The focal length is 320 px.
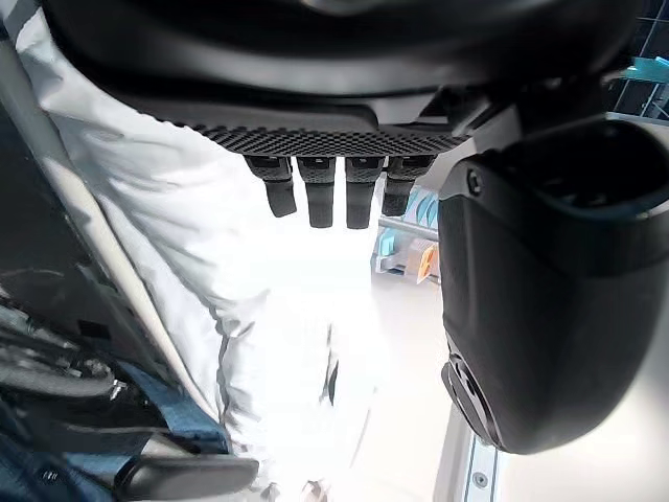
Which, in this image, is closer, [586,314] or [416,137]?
[586,314]

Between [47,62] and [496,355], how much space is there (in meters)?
0.307

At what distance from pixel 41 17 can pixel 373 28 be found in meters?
0.278

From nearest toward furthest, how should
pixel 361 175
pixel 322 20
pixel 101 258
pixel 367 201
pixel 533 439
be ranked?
pixel 322 20 → pixel 533 439 → pixel 361 175 → pixel 367 201 → pixel 101 258

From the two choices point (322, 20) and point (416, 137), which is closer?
point (322, 20)

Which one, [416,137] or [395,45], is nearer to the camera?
[395,45]

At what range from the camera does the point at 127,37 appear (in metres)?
0.042

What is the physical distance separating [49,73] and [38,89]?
1.8 centimetres

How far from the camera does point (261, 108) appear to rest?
0.055 metres

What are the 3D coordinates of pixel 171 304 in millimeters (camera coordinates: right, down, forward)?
(-225, 53, 394)

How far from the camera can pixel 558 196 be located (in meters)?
0.045

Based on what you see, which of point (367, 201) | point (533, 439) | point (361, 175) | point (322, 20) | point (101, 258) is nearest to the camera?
point (322, 20)

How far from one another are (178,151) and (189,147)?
0.40 inches

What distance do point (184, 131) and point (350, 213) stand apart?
177 millimetres

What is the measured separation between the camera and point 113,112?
0.737 feet

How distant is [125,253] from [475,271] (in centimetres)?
38.3

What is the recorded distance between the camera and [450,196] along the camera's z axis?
6.8cm

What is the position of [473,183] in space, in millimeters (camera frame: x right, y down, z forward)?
(22, -14, 59)

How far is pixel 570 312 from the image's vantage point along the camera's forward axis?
4.8 cm

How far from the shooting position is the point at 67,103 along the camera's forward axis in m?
0.217

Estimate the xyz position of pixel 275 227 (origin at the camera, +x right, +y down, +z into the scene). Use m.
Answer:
(-0.107, -0.048, 0.438)

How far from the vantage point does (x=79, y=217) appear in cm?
30.3

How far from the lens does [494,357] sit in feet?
0.209
